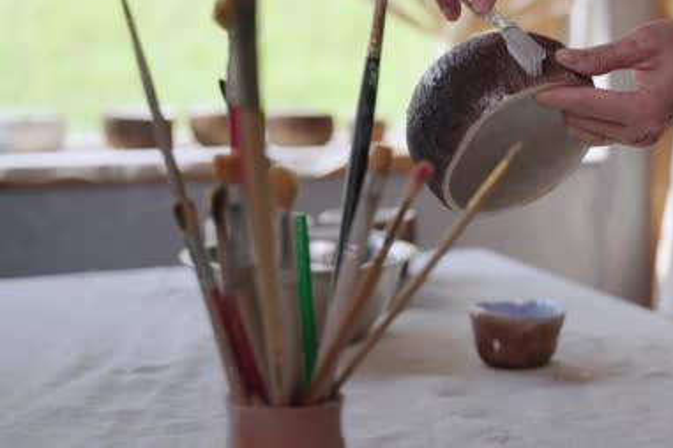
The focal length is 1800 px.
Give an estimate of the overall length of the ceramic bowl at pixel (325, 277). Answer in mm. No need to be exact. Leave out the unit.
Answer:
158
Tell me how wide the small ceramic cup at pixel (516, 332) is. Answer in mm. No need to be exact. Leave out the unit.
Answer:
59
